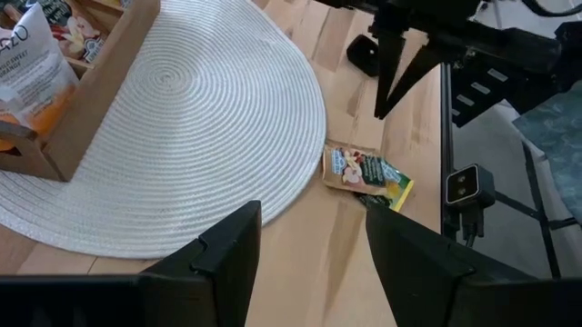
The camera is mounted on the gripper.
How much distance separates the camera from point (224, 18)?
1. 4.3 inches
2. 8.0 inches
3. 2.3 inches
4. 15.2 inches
4
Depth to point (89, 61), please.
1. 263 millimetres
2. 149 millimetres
1
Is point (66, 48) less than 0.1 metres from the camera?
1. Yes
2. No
2
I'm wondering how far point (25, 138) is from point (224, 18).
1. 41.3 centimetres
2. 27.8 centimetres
2
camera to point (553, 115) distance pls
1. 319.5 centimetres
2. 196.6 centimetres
2
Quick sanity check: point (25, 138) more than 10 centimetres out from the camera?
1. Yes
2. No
1
